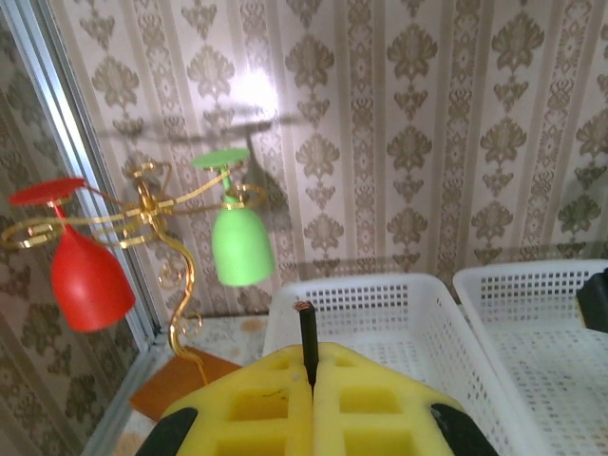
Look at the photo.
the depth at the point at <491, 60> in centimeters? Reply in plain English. Estimated at 50.6 cm.
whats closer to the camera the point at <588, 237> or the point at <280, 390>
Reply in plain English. The point at <280, 390> is nearer the lens.
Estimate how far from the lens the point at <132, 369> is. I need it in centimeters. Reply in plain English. About 65.1 cm from the camera.
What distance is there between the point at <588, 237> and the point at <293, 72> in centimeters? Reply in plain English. About 56.3 cm apart.
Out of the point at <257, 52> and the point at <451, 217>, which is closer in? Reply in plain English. The point at <257, 52>.
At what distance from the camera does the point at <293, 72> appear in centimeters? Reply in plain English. It's roughly 52.1 cm from the lens.
